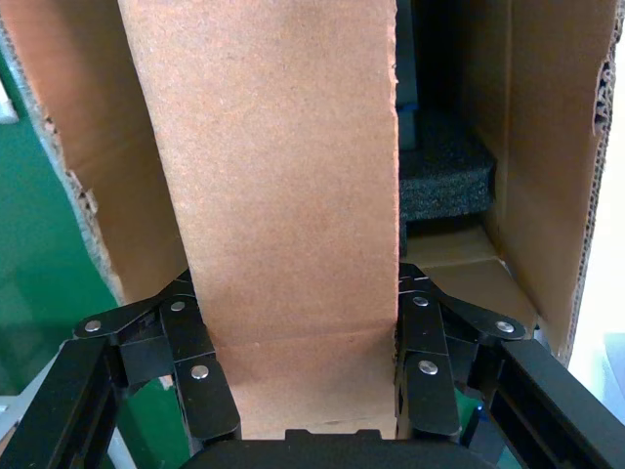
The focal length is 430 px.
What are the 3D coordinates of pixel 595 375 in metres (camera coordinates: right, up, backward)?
(0.589, -0.296, -0.934)

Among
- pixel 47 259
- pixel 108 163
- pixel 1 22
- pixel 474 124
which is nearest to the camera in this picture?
pixel 1 22

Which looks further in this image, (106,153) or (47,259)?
(47,259)

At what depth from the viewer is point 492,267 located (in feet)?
1.327

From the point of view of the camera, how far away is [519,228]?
1.185ft

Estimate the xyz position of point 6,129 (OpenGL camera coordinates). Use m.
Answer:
(-0.867, 0.298, -1.127)

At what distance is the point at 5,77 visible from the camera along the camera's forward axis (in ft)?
3.498

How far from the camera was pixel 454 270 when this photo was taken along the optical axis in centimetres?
40.9

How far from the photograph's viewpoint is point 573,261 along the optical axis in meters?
0.270

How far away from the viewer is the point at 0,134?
1.135m

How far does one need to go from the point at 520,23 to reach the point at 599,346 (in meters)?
0.843

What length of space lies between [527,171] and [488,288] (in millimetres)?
105

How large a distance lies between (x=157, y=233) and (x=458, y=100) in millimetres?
363

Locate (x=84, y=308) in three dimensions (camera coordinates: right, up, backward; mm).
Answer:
(-817, -265, -1450)

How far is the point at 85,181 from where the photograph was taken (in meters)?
0.257

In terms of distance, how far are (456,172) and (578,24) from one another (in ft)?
0.543

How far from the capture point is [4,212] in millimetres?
1269

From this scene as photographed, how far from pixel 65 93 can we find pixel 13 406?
117.9 cm

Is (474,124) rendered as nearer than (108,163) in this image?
No

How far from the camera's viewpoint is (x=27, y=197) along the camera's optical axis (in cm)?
123.5

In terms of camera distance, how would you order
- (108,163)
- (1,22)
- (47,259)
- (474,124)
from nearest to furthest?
(1,22) < (108,163) < (474,124) < (47,259)

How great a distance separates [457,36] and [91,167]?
39.9 centimetres

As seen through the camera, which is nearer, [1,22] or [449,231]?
[1,22]
